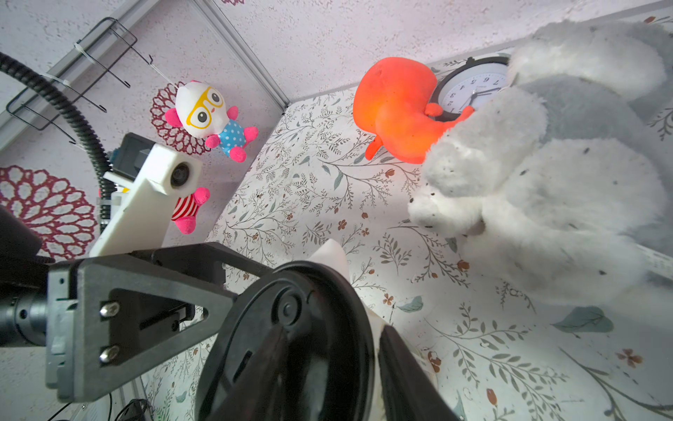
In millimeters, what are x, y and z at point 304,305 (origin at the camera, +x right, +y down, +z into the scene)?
(-13, 39, 100)

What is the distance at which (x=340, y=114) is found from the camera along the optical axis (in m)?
0.533

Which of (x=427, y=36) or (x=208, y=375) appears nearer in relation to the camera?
(x=208, y=375)

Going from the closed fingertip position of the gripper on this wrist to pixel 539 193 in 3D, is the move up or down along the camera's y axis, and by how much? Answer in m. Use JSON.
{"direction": "up", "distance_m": 0.057}

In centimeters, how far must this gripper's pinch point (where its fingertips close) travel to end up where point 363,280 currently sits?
21.3

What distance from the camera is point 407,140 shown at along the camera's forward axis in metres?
0.295

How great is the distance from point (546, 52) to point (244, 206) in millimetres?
558

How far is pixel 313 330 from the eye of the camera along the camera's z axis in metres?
0.094

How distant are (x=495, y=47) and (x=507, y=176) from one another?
0.369m

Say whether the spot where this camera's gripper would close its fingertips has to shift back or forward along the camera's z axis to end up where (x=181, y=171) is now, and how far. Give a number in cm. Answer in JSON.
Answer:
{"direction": "forward", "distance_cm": 6.7}

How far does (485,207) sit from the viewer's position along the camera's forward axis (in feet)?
0.666

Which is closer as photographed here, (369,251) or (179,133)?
(369,251)

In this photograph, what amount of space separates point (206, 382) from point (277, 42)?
2.312 feet

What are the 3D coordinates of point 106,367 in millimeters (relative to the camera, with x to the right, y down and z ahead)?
(-106, 70, 110)

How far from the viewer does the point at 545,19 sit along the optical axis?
1.158 ft

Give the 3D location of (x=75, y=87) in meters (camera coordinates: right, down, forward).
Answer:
(-0.497, -0.214, 0.452)

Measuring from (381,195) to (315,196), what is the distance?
13.4 cm

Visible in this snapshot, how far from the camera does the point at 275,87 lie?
756mm

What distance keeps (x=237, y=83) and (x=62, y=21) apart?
0.339m

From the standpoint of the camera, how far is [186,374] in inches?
15.49

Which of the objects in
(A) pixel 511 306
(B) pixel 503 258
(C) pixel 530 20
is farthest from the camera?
(C) pixel 530 20

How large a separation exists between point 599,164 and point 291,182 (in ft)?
1.481

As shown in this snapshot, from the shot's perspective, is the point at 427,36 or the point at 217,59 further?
the point at 217,59

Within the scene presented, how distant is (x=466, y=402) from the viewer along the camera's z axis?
0.196 m

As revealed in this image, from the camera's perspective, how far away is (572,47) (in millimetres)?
189

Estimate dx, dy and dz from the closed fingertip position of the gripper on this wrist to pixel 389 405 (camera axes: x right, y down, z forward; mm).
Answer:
(19, 14, -13)

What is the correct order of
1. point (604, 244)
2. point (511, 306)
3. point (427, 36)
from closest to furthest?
point (604, 244) < point (511, 306) < point (427, 36)
